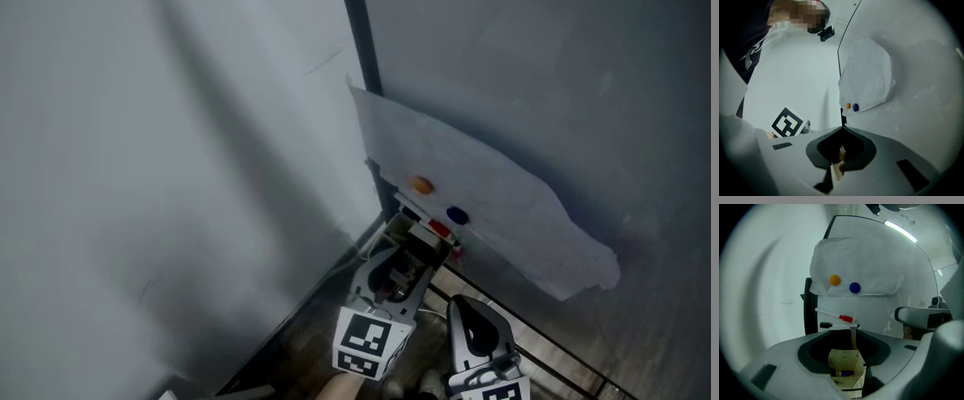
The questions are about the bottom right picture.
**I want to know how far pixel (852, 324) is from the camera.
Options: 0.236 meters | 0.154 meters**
0.154 meters

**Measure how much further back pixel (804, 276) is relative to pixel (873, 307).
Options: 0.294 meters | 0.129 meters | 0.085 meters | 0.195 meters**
0.195 meters

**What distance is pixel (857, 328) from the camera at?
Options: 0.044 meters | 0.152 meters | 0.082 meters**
0.152 meters

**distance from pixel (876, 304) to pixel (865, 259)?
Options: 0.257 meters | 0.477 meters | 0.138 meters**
0.138 meters

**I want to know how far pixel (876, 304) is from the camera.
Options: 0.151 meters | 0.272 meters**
0.151 meters

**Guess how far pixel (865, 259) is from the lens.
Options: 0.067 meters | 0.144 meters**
0.144 meters

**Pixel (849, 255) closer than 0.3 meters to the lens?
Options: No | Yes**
Yes

